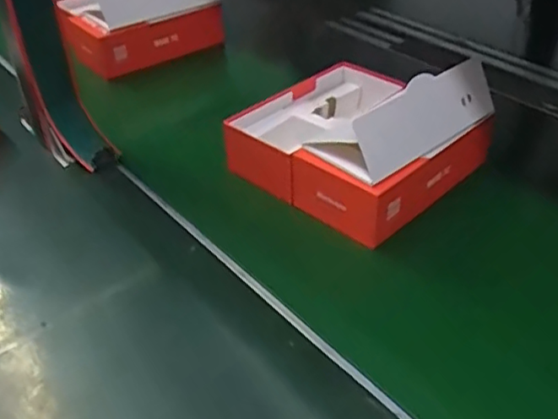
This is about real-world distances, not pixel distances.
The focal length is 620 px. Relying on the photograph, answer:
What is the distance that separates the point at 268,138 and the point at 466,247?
0.585 m

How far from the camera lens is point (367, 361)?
1.002m

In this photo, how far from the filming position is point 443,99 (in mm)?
533

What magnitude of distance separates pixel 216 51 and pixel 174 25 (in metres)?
0.081

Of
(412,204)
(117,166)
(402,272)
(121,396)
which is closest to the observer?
(121,396)

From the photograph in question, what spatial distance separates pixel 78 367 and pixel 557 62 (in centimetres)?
113.4

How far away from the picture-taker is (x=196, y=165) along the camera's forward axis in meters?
0.815

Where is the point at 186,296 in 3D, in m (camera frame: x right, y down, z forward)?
(-0.069, 0.065, 0.460)

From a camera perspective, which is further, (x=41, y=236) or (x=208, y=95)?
(x=208, y=95)

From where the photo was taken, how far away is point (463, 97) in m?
0.547

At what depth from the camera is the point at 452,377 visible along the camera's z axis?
1016 mm

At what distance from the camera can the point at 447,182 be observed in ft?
1.854

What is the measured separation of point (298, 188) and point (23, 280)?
0.243 metres

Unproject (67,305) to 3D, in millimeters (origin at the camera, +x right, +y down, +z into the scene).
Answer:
(-162, 73, 471)

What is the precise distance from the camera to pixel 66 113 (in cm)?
63.9

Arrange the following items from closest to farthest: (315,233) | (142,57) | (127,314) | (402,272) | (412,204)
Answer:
1. (127,314)
2. (412,204)
3. (142,57)
4. (315,233)
5. (402,272)

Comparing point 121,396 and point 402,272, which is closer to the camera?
point 121,396

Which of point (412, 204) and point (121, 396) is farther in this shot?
point (412, 204)

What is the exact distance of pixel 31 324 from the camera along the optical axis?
17.64 inches

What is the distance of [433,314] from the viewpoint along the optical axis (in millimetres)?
1031

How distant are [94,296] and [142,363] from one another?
0.085 meters

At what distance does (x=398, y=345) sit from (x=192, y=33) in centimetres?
58.0

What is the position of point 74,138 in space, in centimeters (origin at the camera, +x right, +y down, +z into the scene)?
(-21.7, -7.5, 65.7)
